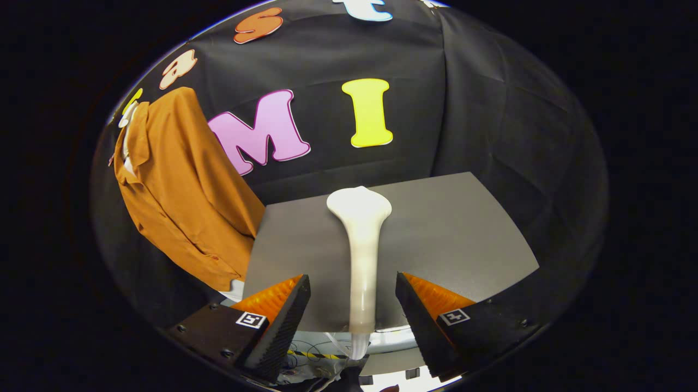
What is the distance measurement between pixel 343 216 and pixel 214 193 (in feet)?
0.745

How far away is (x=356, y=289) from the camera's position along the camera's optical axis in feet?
0.679

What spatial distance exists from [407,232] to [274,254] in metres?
0.243

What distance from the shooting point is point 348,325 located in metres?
0.186

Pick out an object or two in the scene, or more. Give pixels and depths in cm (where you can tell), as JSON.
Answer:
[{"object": "thin cord", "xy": [335, 343]}, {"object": "white garment steamer", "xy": [362, 256], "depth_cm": 24.0}, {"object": "grey worktop", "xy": [463, 228], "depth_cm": 27.2}, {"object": "orange shirt", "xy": [180, 190]}]

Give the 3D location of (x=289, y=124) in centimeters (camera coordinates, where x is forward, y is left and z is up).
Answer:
(54.9, 22.9, 32.3)

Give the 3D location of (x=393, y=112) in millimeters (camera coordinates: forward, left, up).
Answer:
(585, -153, 397)

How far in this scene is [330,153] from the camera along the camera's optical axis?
676 millimetres

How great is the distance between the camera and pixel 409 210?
0.327 meters

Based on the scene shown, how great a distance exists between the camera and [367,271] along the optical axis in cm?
22.5

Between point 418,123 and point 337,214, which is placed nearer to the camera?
point 337,214

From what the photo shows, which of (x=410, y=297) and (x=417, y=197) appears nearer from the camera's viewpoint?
(x=410, y=297)

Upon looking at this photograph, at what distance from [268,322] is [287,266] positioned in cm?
22.7

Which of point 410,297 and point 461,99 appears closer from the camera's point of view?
point 410,297

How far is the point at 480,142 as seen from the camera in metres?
0.583

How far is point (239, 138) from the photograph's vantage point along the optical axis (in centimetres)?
53.2

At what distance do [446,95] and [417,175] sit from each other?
19.09 inches

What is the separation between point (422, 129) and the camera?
2.168ft
